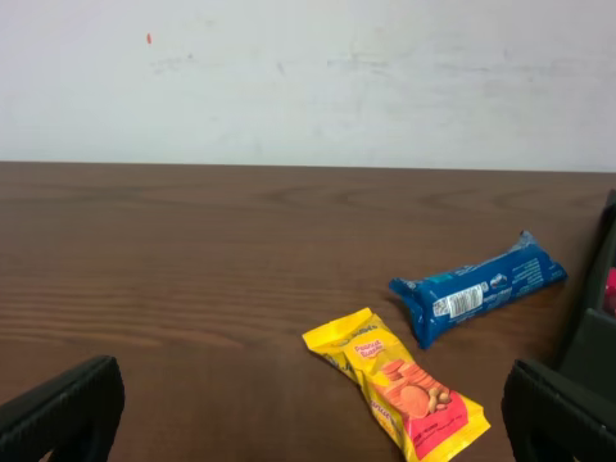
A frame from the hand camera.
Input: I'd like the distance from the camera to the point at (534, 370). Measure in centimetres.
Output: Around 8.4 cm.
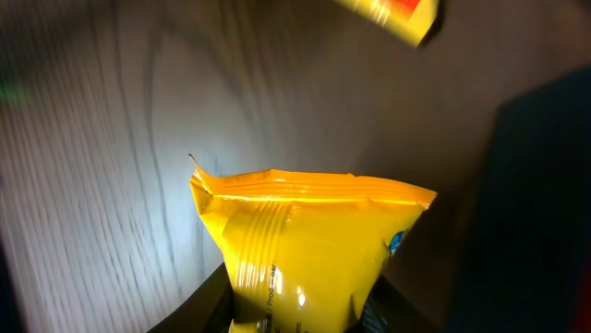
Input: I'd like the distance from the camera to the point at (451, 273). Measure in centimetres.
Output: Around 17.2 cm.
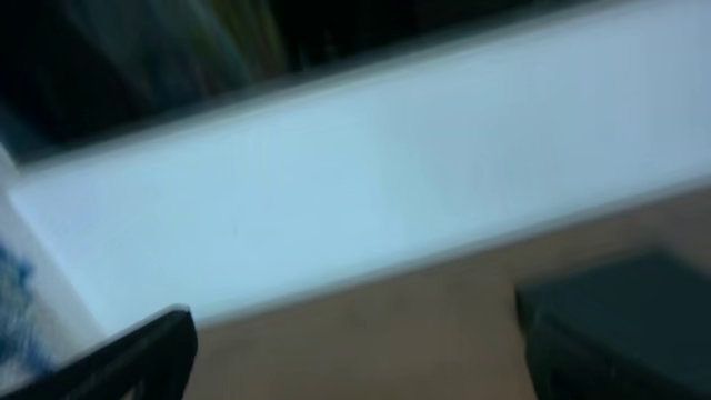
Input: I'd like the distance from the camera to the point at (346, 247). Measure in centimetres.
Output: Around 70.6 cm.
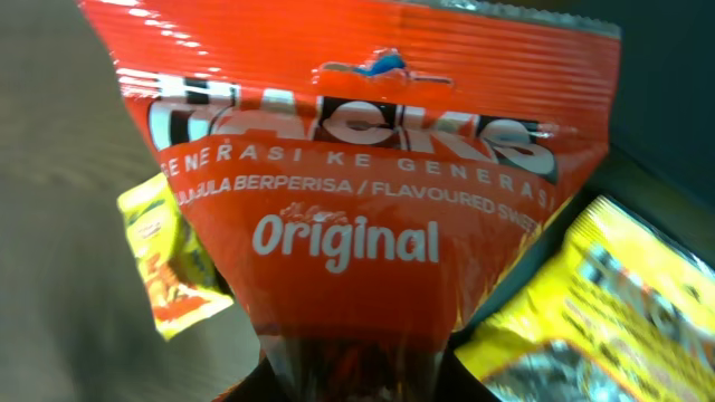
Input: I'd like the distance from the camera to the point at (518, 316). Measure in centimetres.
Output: Around 20.9 cm.
